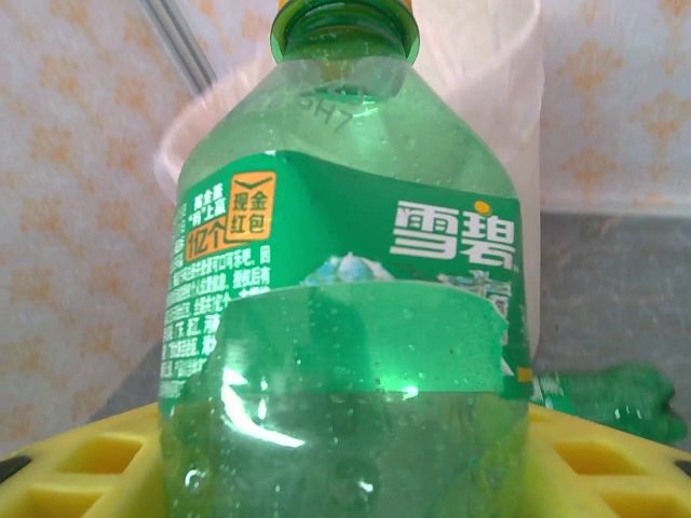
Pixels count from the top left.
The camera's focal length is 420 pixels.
The spot at x=68, y=195 lies at roughly 58 centimetres from the camera.
From the lens, the spot at x=675, y=283 is about 41 centimetres away.
The depth of the spot at x=668, y=63 is 41 centimetres.
Measured in 3D, the distance from the spot at x=533, y=51 to the spot at x=675, y=283 is 32 centimetres.
In this photo, of the spot at x=673, y=471 and the spot at x=533, y=51, the more distant one is the spot at x=533, y=51.
The image puts the spot at x=501, y=57 at a depth of 19 centimetres.
The camera is separated from the spot at x=11, y=133 by 52 centimetres.
